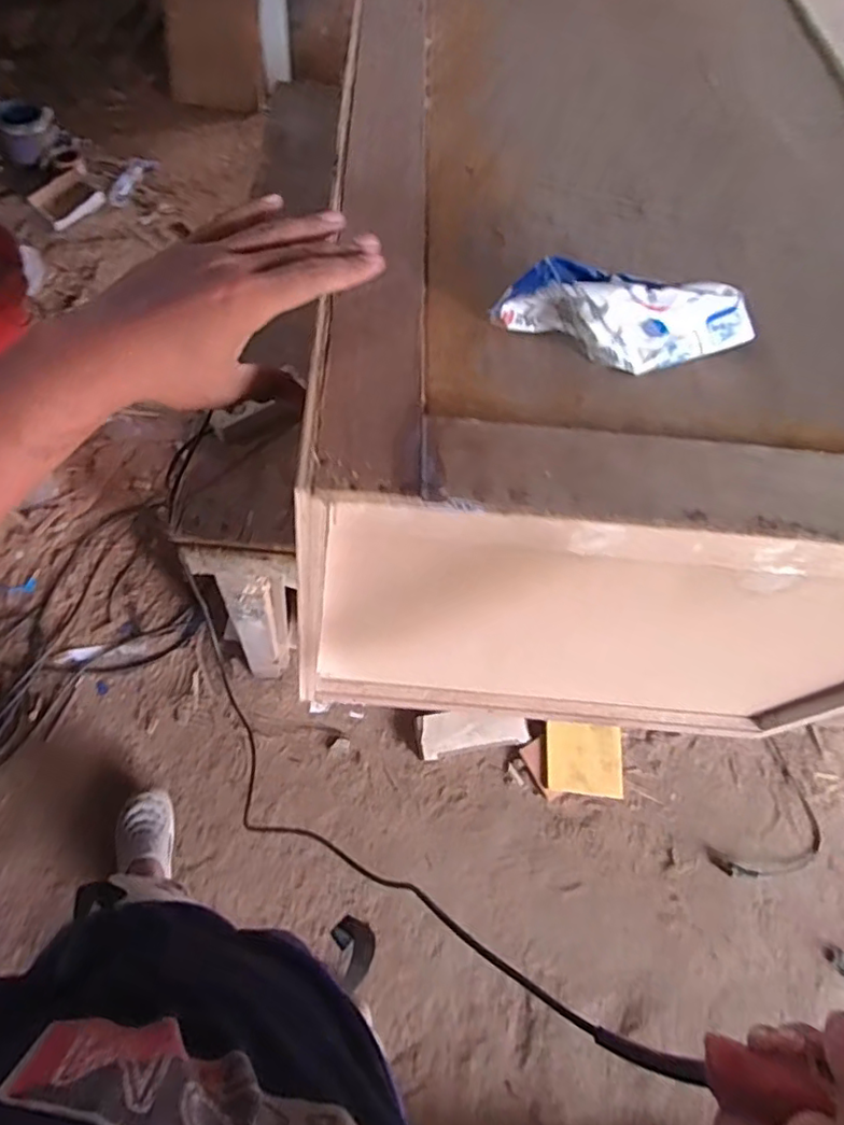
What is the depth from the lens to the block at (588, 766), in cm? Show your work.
Edge pixels: (543, 762), (624, 762)
Actual size parallel to the image plane ≈ 20.0 cm
Size in pixels = 624 − 543 = 81 px
Focal length ≈ 620 px
Distance = focal length × actual size / size in pixels = 620 × 20.0 / 81 = 153.1 cm
